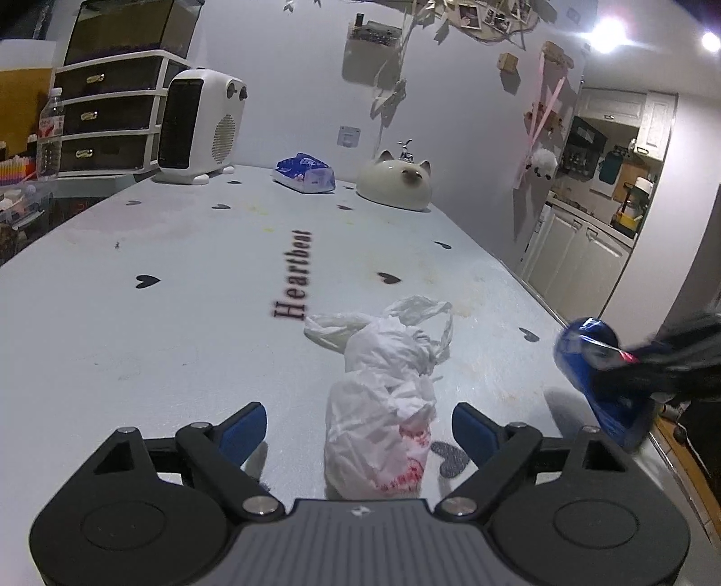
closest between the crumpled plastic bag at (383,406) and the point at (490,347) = crumpled plastic bag at (383,406)
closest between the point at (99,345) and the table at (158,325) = point at (99,345)
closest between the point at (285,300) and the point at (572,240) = point at (285,300)
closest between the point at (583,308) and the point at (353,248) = point at (353,248)
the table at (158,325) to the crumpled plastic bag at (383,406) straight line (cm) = 18
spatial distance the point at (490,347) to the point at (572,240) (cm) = 229
